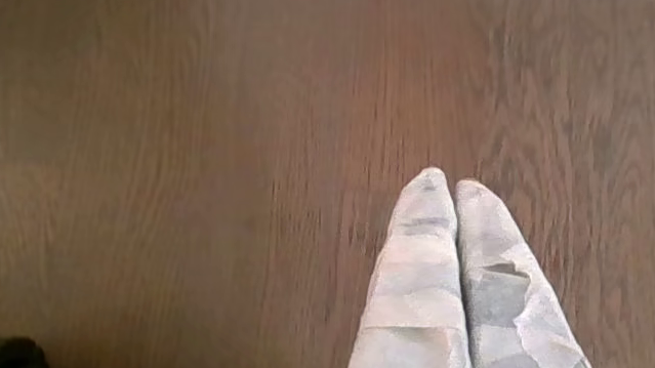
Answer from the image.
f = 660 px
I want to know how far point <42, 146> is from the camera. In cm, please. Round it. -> I'd estimate 64 cm.
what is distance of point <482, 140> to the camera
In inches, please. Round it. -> It's roughly 24 in from the lens.
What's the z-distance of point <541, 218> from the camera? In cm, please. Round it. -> 59 cm or so.
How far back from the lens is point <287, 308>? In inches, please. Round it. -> Roughly 24 in.
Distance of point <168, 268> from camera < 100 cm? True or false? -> true
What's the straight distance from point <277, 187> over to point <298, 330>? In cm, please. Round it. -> Around 13 cm.
